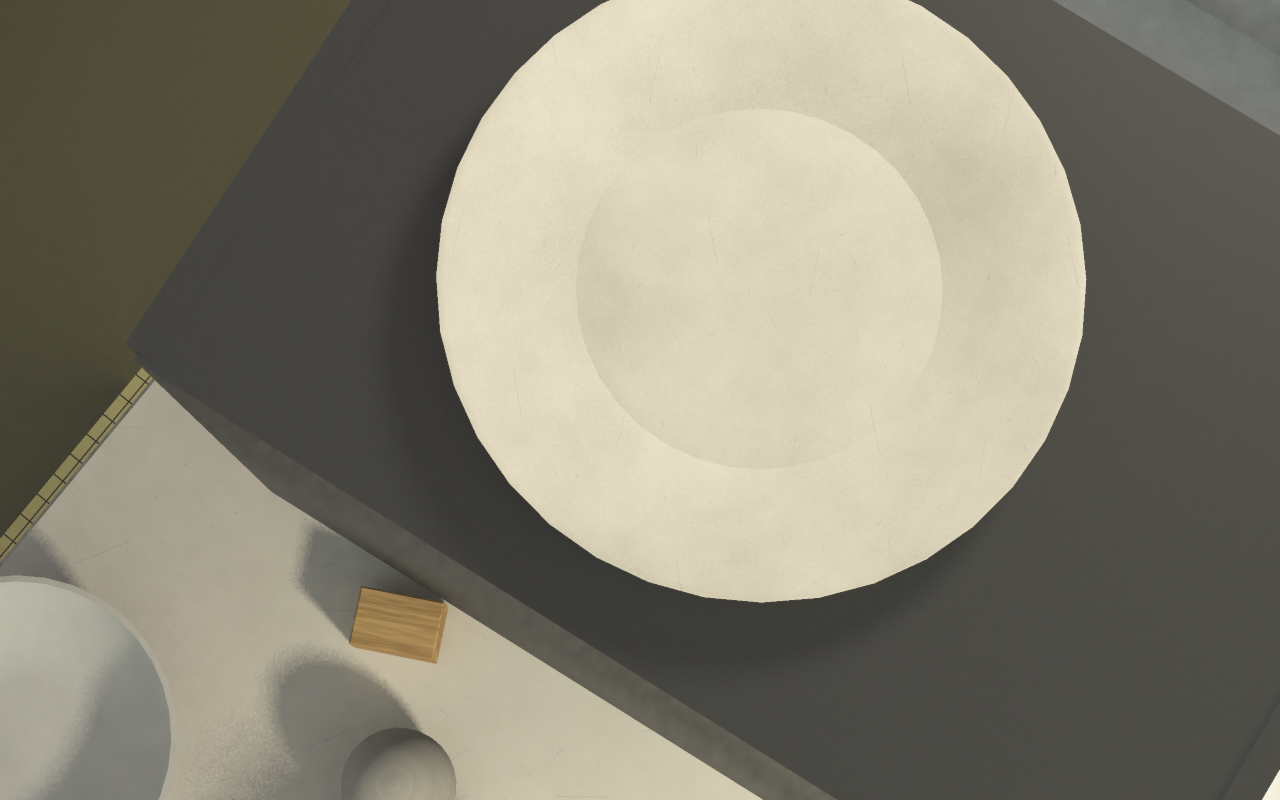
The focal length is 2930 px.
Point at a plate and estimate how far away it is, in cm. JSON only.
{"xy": [761, 289], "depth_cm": 109.0}
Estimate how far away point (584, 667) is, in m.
1.269
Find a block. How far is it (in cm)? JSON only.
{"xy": [398, 624], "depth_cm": 145.6}
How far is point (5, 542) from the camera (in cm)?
215.4
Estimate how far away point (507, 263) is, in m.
1.082
